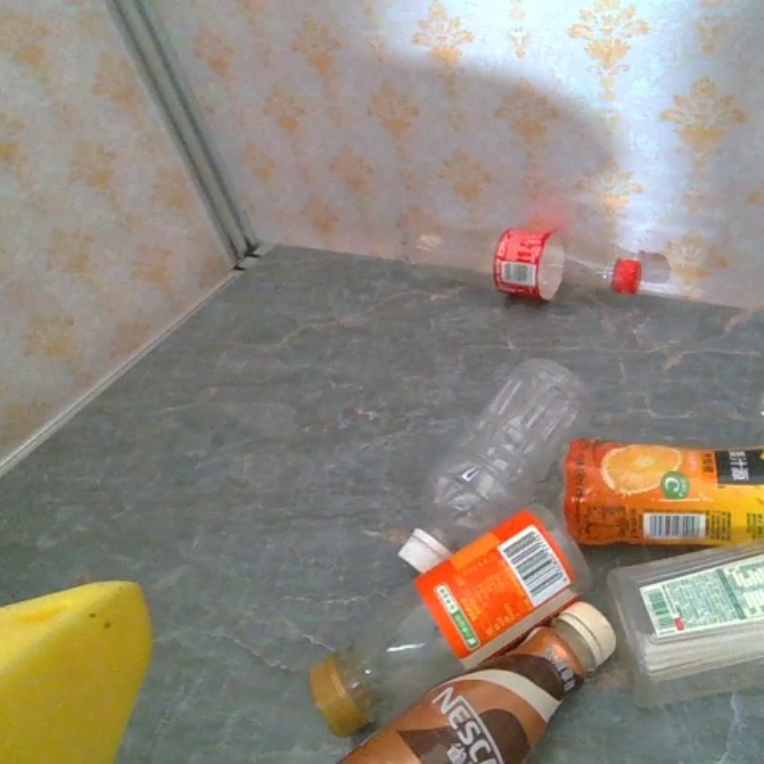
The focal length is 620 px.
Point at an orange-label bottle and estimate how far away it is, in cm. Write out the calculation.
Position in the image: (629, 492)
Edges: (676, 543), (678, 449)
Span in pixels = √((678 - 676)² + (543 - 449)²) = 94 px
True span ≈ 5.4 cm
Depth = focal length · true span / span in pixels = 620 · 5.4 / 94 = 35.6 cm
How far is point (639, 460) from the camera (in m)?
0.36
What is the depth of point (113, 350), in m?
0.72
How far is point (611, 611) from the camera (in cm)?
36.0
